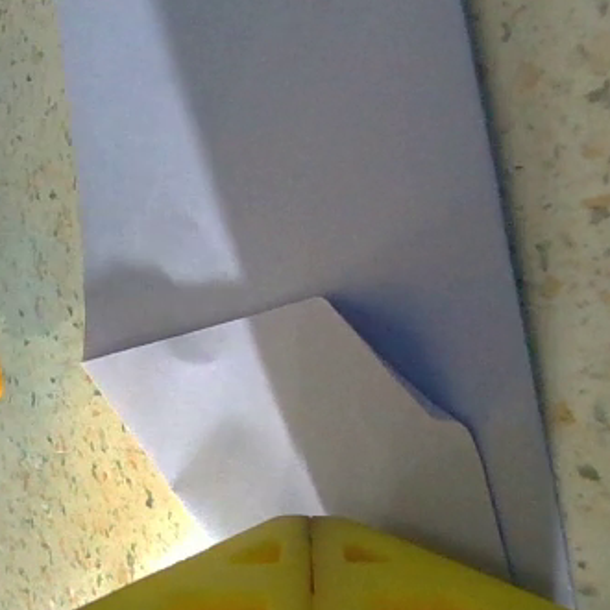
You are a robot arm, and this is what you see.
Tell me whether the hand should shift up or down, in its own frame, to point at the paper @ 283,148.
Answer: up
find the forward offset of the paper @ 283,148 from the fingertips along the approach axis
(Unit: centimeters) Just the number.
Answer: 3.1
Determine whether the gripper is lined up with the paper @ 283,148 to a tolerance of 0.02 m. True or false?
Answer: False
